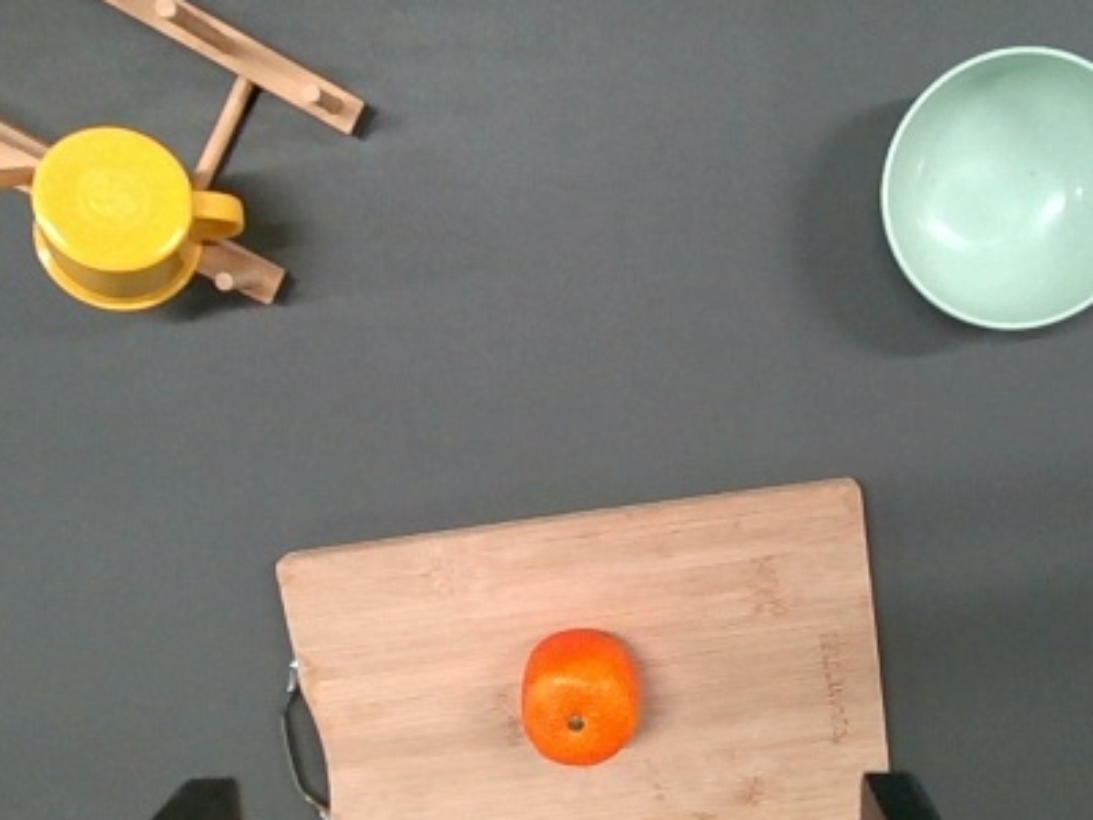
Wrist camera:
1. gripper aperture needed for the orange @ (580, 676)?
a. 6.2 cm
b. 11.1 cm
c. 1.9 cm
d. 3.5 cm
a
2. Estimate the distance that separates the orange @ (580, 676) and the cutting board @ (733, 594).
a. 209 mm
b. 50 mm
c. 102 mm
c
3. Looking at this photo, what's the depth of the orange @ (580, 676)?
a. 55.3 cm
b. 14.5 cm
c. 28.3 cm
a
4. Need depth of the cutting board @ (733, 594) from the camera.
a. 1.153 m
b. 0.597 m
b
